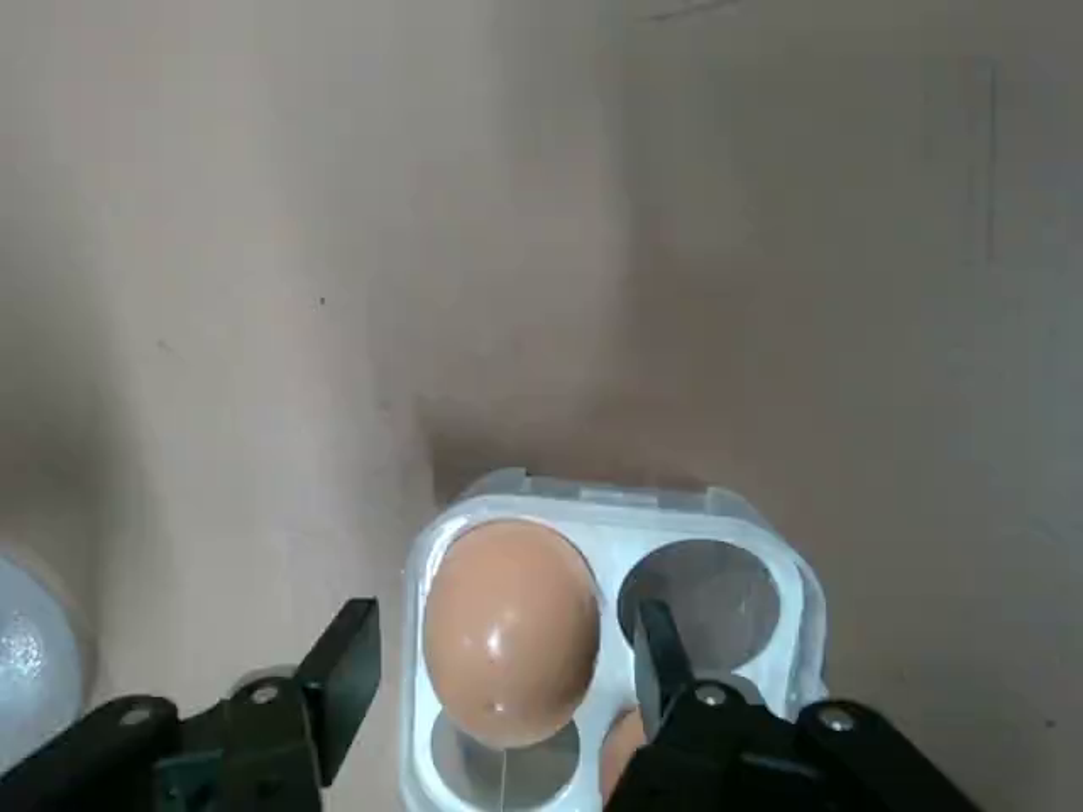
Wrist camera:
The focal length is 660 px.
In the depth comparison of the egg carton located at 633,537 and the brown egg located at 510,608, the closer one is the brown egg.
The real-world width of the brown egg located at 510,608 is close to 3.8 cm.
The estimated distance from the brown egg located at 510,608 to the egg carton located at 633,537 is 3.7 cm.
